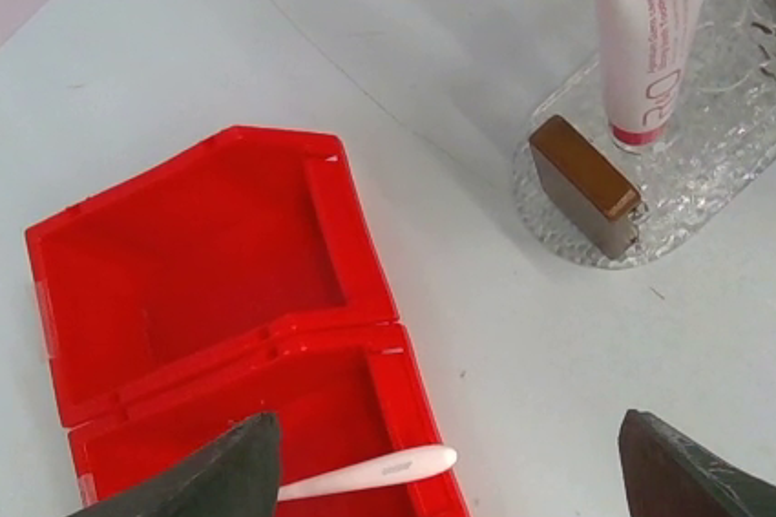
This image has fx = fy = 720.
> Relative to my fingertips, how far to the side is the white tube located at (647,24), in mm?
right by 66 mm
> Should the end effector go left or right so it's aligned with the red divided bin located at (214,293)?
left
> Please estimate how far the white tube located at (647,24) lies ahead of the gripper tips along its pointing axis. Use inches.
5.8 in
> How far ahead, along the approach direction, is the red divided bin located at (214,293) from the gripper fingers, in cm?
22.4 cm
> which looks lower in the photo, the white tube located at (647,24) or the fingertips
the fingertips
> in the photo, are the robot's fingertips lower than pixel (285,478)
no
